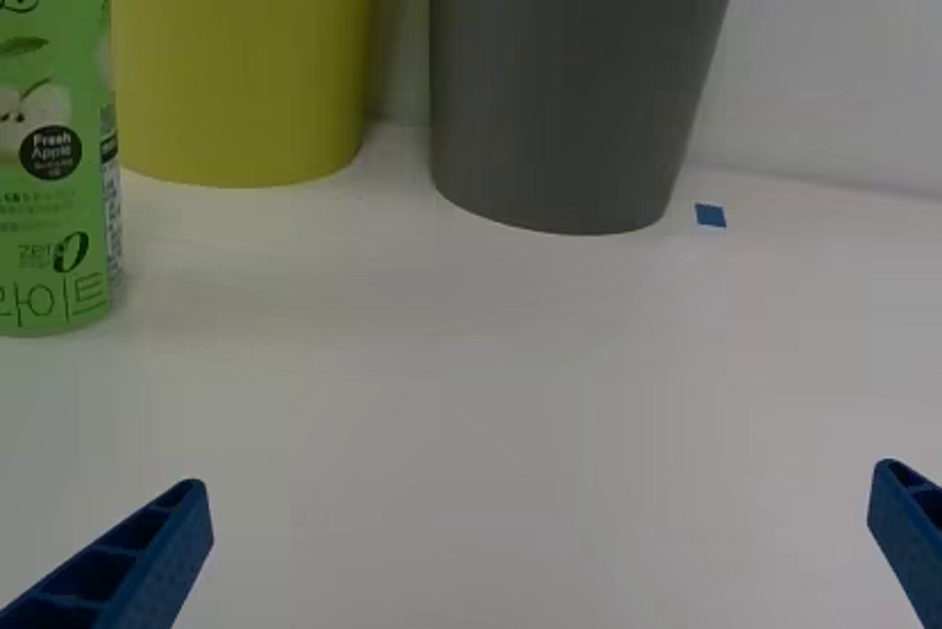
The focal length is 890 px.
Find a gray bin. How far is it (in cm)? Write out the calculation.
Pixel: (579, 1)
Opposite edges: (431, 1), (715, 39)
Size in the image = sqrt((715 - 431)**2 + (39 - 1)**2) = 287 px
Actual size ~ 16.4 cm
Depth = focal length * actual size / size in the image = 890 * 16.4 / 287 = 50.9 cm
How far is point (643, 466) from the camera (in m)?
0.336
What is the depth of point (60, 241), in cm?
33.9
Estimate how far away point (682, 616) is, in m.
0.270
